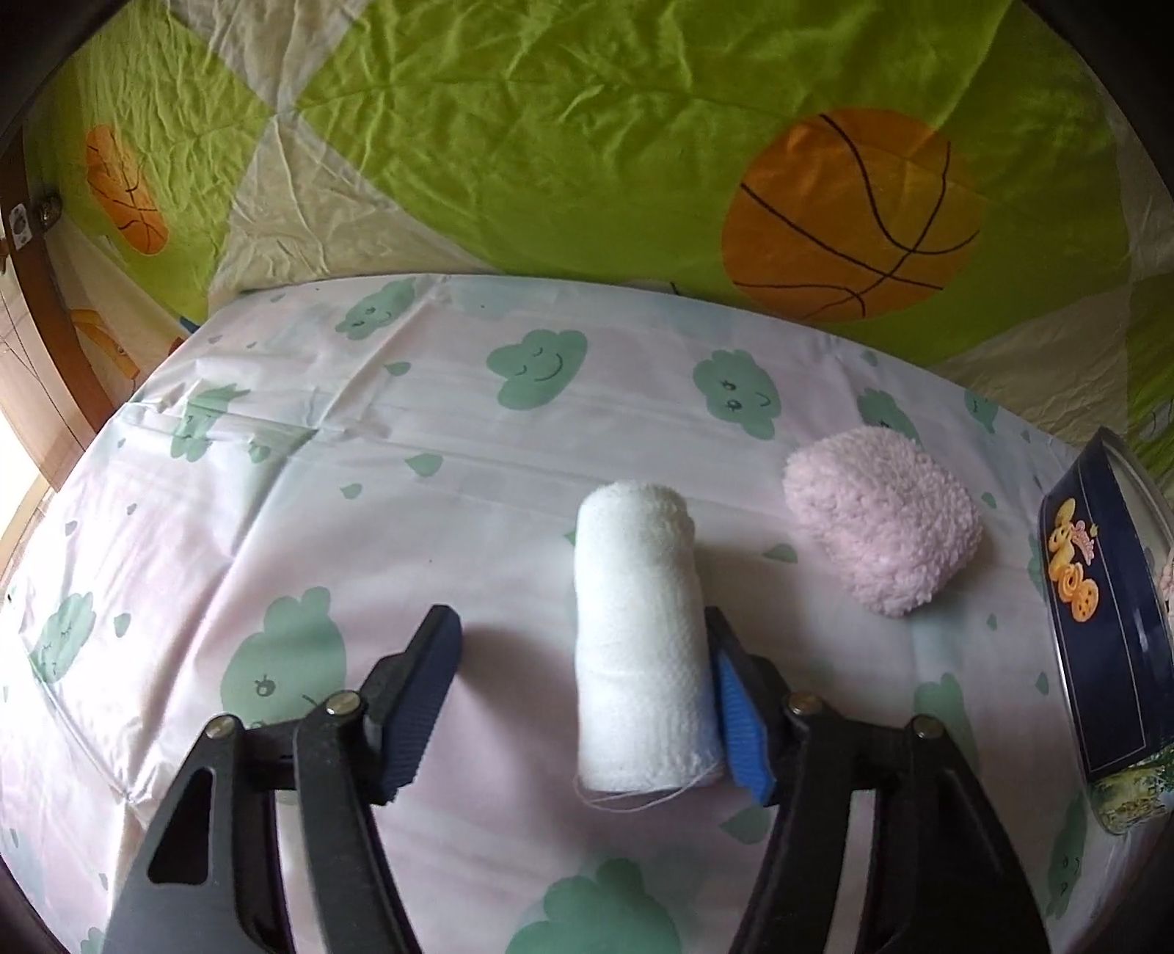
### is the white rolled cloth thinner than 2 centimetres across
No.

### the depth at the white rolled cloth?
9.7 centimetres.

